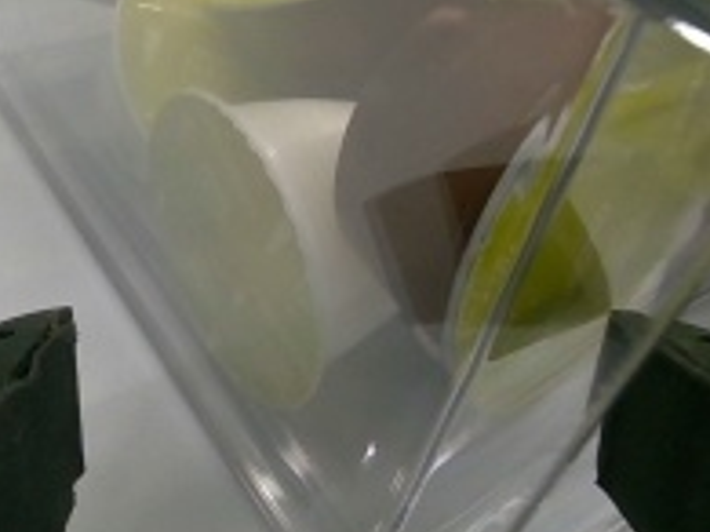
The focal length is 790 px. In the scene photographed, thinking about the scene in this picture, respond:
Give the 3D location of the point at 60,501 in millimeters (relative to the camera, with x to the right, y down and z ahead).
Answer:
(-34, 27, 87)

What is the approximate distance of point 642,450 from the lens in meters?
0.09

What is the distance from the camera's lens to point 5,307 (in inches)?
6.28

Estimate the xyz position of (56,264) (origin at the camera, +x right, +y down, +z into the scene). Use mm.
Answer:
(-67, -1, 170)

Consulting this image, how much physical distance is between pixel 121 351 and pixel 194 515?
0.128ft

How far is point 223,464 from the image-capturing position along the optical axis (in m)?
0.14

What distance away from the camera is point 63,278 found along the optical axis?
0.17 metres

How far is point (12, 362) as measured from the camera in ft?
0.26

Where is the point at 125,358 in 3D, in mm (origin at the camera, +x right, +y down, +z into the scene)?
(-47, 19, 157)

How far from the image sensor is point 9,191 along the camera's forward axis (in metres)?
0.18

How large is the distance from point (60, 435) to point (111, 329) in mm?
76

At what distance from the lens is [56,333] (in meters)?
0.09

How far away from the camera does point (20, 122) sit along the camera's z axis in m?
0.20

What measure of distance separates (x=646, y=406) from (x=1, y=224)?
145mm

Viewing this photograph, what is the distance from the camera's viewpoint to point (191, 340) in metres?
0.16

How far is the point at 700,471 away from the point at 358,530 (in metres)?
0.07
